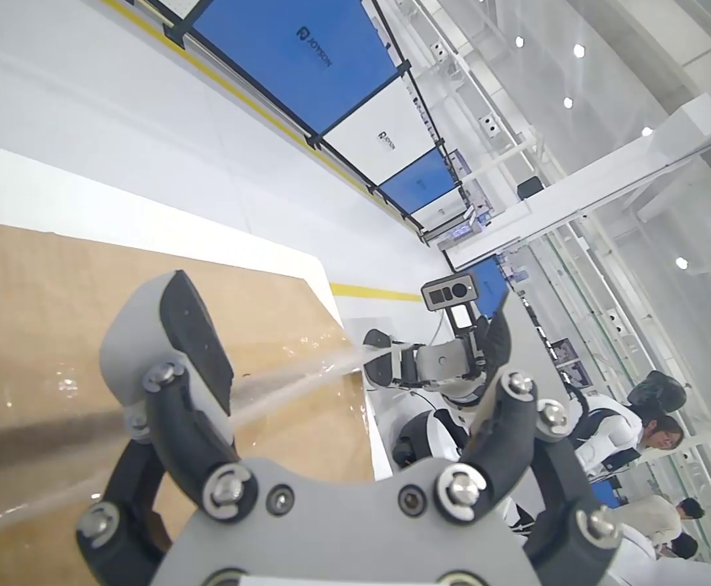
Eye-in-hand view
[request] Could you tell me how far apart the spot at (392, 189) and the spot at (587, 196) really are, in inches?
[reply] 106.5 in.
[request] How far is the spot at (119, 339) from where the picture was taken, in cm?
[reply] 8.1 cm.
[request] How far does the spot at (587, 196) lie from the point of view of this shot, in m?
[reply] 4.175 m.
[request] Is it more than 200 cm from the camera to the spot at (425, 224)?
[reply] Yes.
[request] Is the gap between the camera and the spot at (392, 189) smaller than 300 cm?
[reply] No.
